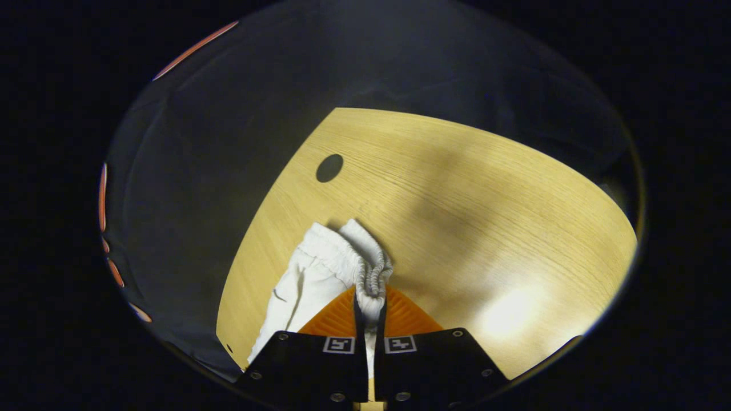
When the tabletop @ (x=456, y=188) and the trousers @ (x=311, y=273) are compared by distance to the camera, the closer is the tabletop.
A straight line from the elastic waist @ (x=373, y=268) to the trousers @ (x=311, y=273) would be 8.5 cm long.
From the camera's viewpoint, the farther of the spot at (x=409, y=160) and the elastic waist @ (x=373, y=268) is the spot at (x=409, y=160).
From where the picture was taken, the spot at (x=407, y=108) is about 39.4 cm away.
